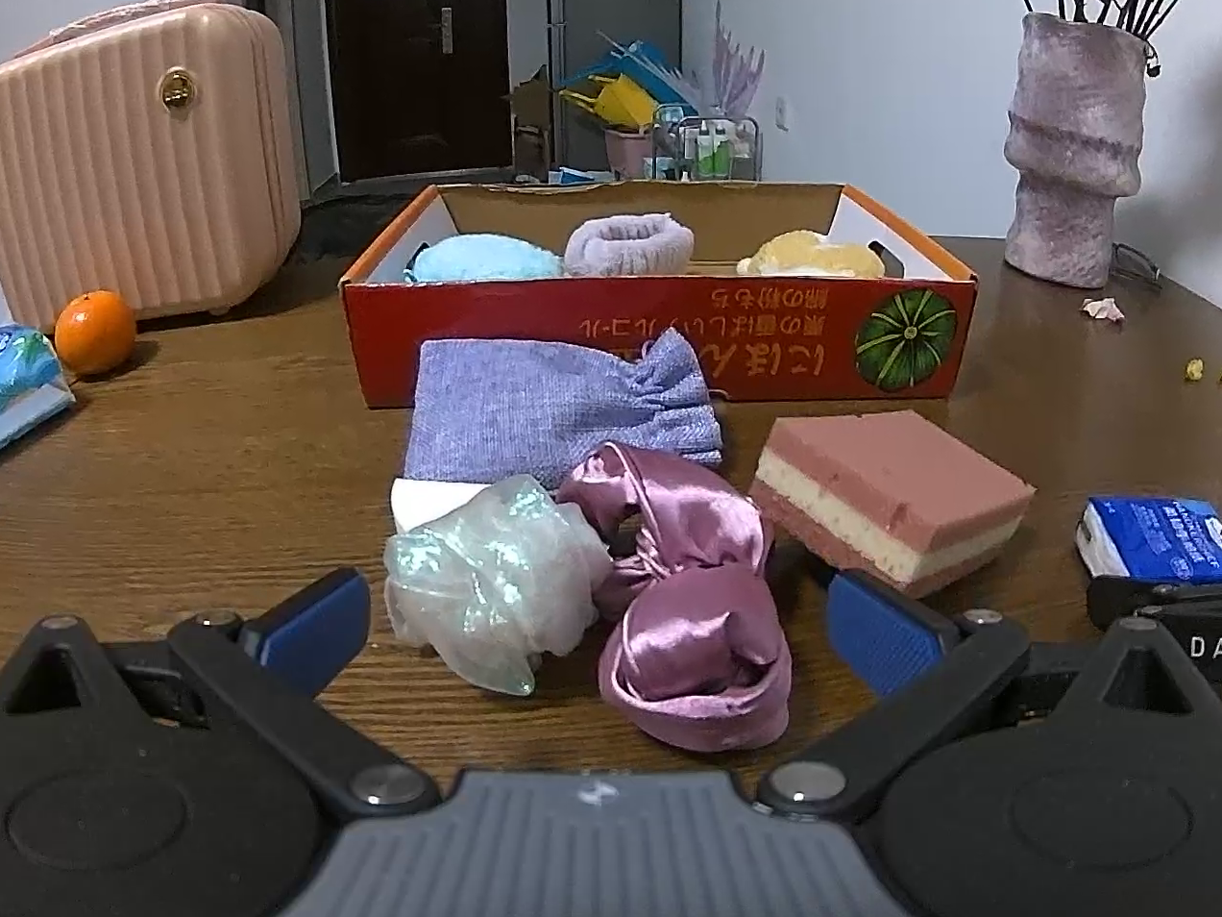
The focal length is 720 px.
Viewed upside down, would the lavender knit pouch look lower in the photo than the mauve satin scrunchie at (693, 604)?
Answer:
yes
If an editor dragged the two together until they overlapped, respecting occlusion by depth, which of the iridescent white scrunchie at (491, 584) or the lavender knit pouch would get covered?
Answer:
the lavender knit pouch
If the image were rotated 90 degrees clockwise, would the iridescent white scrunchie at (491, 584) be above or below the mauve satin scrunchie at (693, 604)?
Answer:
above
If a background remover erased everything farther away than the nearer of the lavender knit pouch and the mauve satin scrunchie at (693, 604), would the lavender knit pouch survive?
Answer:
no
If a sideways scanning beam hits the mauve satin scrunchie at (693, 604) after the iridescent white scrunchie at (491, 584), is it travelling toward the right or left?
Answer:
right
